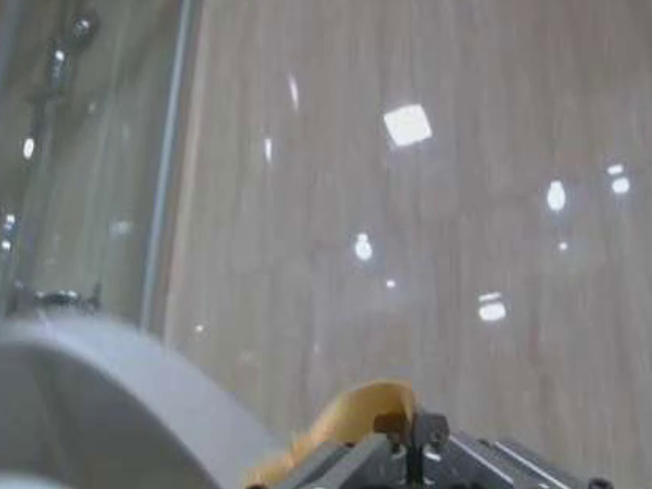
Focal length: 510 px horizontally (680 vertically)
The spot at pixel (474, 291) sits eight hundred thirteen millimetres from the camera.
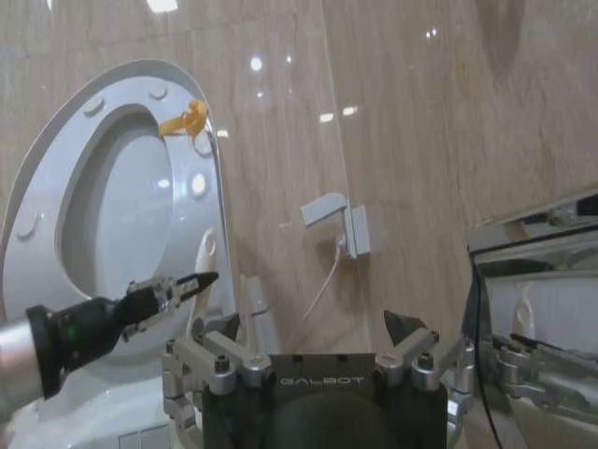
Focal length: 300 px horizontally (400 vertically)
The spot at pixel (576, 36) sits one hundred eighty-five millimetres from the camera.
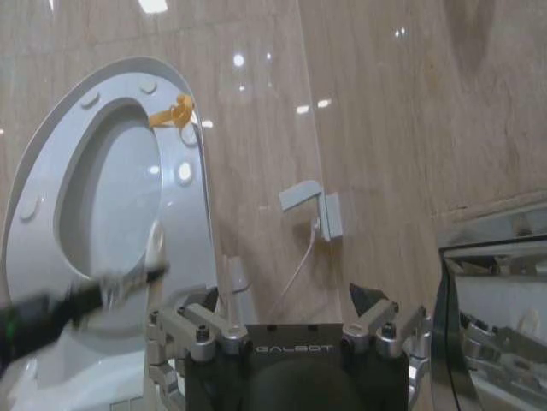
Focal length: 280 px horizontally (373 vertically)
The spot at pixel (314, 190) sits seven hundred forty-three millimetres from the camera.
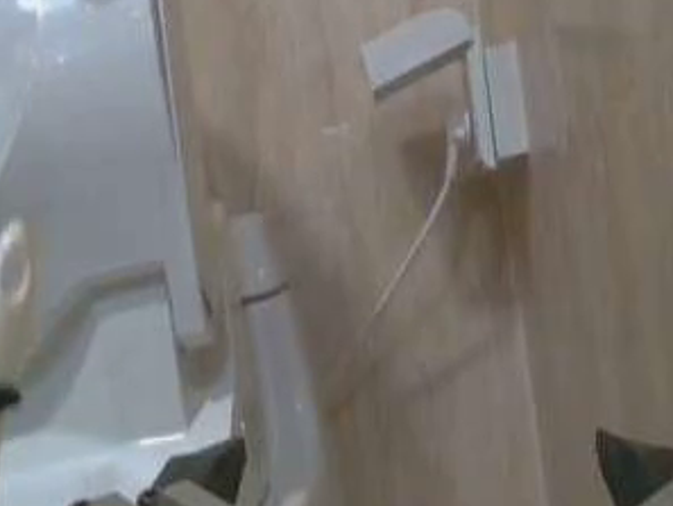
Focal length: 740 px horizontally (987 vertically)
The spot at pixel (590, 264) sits five hundred fifty millimetres from the camera.
